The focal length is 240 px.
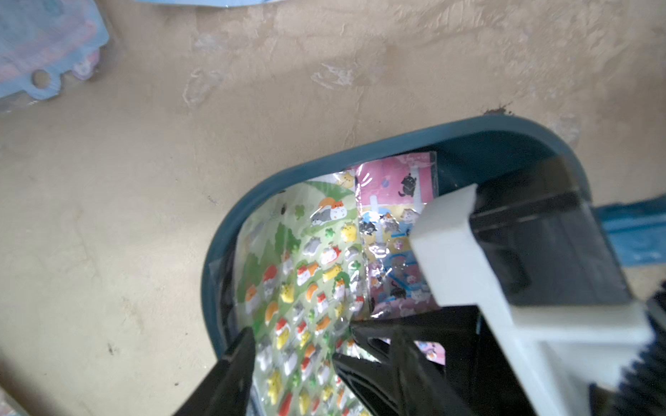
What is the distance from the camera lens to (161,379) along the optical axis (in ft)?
0.55

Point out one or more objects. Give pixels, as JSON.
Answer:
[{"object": "stickers", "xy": [307, 252]}, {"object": "storage box", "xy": [364, 150]}]

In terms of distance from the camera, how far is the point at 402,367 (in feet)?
0.28

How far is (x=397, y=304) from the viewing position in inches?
6.38

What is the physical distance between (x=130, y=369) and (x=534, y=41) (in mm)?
336

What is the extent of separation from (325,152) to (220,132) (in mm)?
64

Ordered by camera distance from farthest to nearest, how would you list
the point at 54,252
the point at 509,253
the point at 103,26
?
the point at 54,252 → the point at 103,26 → the point at 509,253

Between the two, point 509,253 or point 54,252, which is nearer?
point 509,253

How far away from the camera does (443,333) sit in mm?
133

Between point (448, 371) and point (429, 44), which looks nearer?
point (448, 371)

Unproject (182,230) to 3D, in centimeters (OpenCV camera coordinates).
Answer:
(-9.6, 1.3, 14.9)

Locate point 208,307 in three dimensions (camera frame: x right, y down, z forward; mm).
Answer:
(-46, 34, 88)

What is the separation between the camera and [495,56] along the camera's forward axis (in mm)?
152

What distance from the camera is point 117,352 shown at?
0.16 metres

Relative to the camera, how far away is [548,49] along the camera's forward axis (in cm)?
15.5

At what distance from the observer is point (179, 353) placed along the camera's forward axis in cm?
16.6

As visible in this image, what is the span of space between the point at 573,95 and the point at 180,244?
274 mm

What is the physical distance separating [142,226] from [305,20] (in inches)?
5.98
